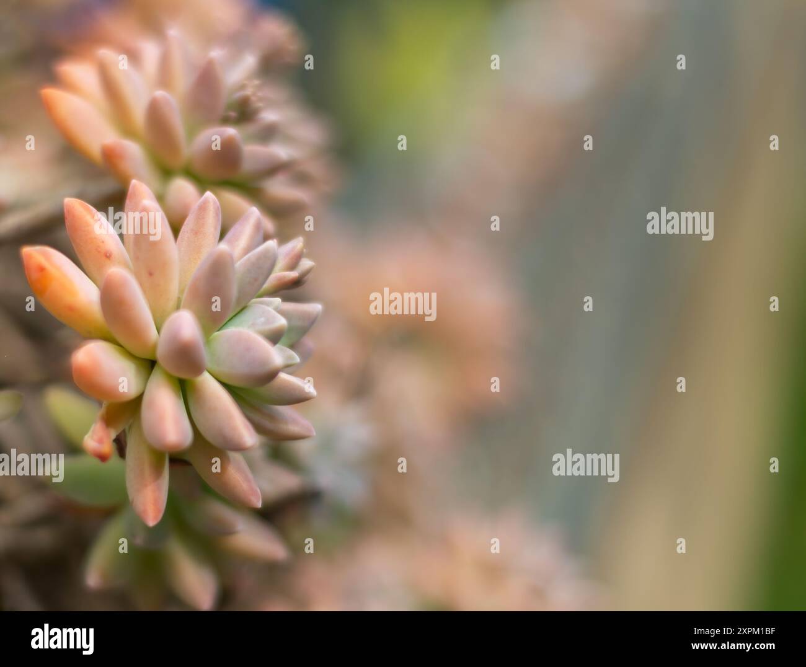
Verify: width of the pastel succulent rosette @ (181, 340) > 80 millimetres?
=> No
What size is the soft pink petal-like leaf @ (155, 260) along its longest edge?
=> 26 millimetres
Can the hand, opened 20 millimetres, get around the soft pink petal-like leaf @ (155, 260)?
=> Yes
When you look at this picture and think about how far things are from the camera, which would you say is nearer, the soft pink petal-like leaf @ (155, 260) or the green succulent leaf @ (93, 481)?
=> The soft pink petal-like leaf
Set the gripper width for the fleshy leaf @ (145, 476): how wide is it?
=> 7 millimetres
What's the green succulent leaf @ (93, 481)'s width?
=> 10 millimetres
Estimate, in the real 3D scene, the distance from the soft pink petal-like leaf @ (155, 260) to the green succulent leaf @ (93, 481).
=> 63 millimetres
